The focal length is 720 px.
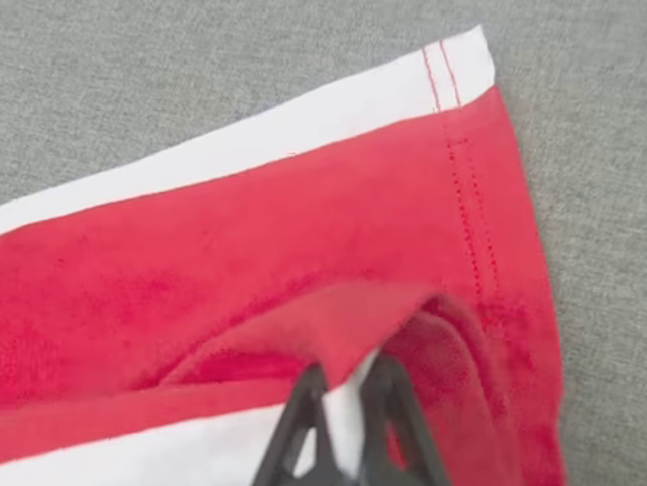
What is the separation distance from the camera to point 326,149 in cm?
21.1

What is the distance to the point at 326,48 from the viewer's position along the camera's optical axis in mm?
228

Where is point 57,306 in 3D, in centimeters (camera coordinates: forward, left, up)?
(21.4, 7.9, -1.9)

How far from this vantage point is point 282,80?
228mm

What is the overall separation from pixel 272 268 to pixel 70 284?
0.064 metres

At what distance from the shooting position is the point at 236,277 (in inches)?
7.81

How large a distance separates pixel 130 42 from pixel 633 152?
16.9cm

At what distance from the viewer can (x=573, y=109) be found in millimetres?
202

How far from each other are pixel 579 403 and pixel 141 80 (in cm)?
17.4

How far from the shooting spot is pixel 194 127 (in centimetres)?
23.4

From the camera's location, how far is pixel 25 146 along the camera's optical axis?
25.9 centimetres

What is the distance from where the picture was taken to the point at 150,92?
0.246 metres

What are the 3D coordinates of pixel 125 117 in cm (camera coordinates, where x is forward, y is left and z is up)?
(24.6, 6.6, 4.2)

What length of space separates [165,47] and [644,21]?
15.1 cm

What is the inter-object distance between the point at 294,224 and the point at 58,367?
8.2 cm

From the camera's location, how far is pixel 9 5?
0.940 feet

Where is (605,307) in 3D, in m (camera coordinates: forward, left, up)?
(0.177, -0.071, -0.016)

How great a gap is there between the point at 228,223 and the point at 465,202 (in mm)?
67
